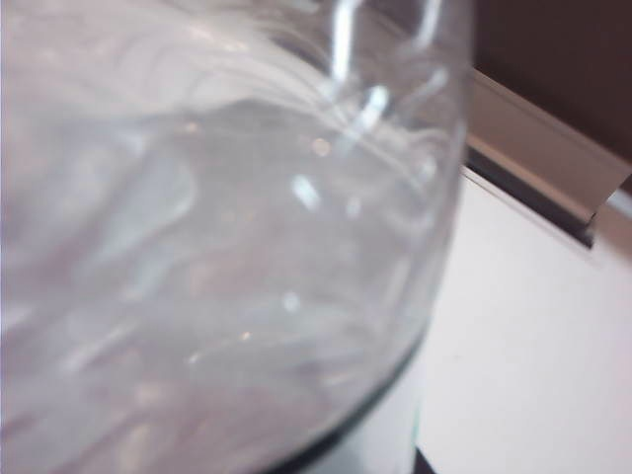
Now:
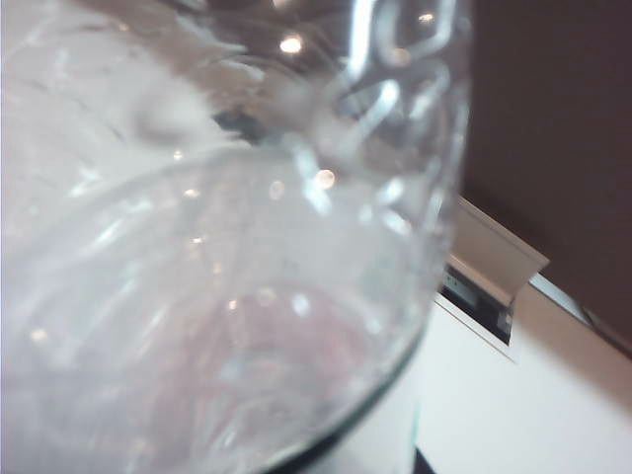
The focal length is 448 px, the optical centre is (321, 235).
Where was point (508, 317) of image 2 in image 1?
[589, 228]
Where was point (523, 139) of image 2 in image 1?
[603, 31]
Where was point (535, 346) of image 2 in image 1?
[621, 256]
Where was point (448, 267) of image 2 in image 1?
[521, 180]
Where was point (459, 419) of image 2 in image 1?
[543, 303]
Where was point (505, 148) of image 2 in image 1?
[583, 44]
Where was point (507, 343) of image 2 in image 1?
[590, 247]
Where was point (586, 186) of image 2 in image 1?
out of view
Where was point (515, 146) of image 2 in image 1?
[595, 40]
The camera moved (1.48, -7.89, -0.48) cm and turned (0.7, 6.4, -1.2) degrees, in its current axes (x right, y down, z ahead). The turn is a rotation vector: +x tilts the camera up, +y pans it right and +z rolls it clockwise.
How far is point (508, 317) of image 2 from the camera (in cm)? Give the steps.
Match in image 1: (589, 228)
Lens distortion: small
Without the rotation = (589, 228) rotated by (-0.7, -6.4, 1.2) degrees = (525, 239)
Shift in y = 239 − 317 = -78 px
Pixels from centre = 239 − 235 = 4 px
Depth = (focal length × move down − pixels from centre × move ahead) / shift = (448 × (-7.89) − 4 × (-0.48)) / (-78) = (-3534.72 − (-1.92)) / (-78) = -3532.8 / (-78) = 45.3 cm
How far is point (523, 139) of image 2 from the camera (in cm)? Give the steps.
Match in image 1: (603, 31)
Lens distortion: small
Without the rotation = (603, 31) rotated by (-0.7, -6.4, 1.2) degrees = (540, 55)
Shift in y = 55 − 139 = -84 px
Pixels from centre = 55 − 235 = -180 px
Depth = (focal length × move down − pixels from centre × move ahead) / shift = (448 × (-7.89) − (-180) × (-0.48)) / (-84) = (-3534.72 − 86.4) / (-84) = -3621.12 / (-84) = 43.1 cm
